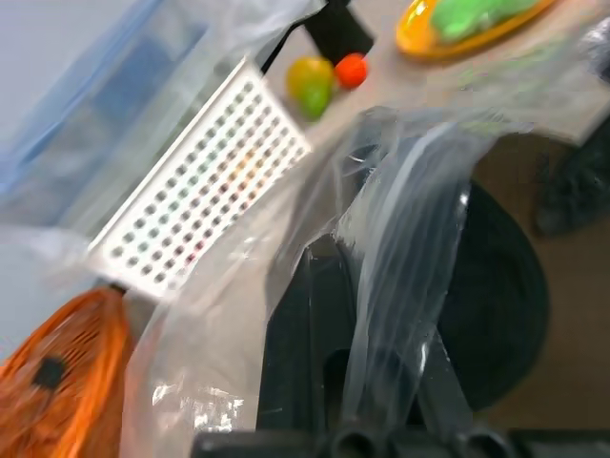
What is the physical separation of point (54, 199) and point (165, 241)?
9.7cm

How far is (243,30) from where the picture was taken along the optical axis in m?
0.35

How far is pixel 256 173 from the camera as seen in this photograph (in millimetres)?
400

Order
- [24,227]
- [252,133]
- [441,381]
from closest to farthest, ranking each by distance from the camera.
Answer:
[441,381] → [24,227] → [252,133]

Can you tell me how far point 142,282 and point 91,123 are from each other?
149 millimetres

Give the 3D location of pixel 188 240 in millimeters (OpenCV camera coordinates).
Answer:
(-113, 9, 374)

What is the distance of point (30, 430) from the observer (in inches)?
17.86

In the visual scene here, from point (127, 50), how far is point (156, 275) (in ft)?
0.67

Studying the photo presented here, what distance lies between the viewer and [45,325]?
0.50 metres

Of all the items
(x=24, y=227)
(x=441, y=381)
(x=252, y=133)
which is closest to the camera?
(x=441, y=381)

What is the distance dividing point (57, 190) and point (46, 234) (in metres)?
0.04

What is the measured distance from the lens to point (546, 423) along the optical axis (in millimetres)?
134

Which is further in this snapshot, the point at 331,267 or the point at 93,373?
the point at 93,373

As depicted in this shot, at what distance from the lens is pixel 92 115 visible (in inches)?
12.75

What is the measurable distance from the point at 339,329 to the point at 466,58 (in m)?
0.40

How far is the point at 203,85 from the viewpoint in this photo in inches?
14.62

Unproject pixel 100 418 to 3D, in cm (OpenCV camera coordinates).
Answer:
(-16.6, 15.4, 30.7)

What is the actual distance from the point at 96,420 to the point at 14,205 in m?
0.18

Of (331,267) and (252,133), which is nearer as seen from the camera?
(331,267)

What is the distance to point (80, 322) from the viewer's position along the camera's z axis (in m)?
0.49

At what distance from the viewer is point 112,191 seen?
0.34m

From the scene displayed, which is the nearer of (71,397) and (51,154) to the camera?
(51,154)

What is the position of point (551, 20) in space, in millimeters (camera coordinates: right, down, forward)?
(226, -192, 335)
